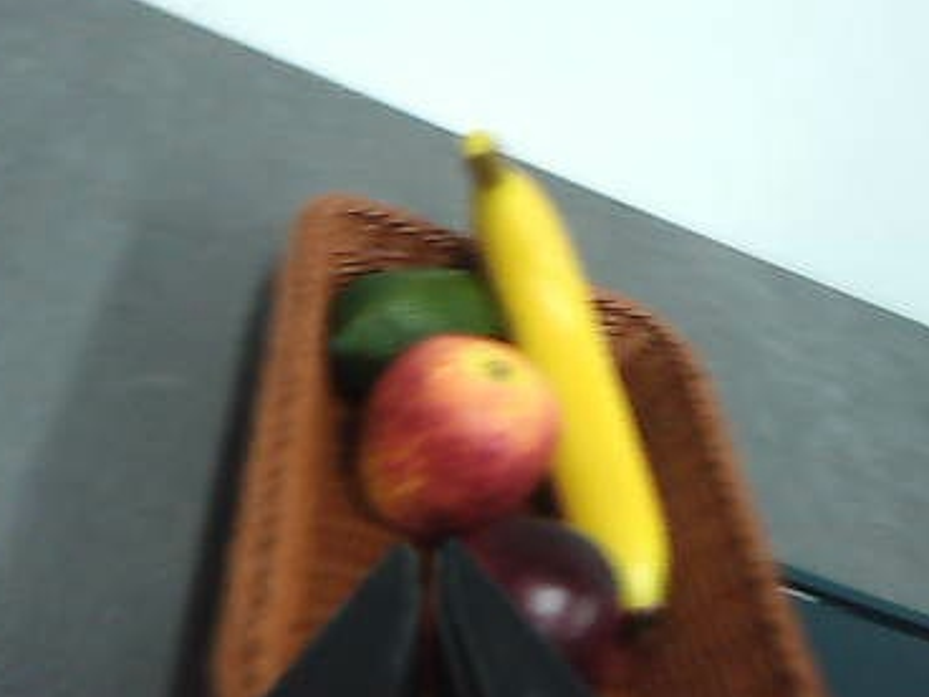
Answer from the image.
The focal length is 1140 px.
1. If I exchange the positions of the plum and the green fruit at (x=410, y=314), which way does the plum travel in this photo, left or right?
left
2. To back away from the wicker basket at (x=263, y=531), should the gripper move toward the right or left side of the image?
right
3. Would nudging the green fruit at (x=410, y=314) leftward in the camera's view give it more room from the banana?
yes
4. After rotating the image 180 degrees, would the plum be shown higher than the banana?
yes
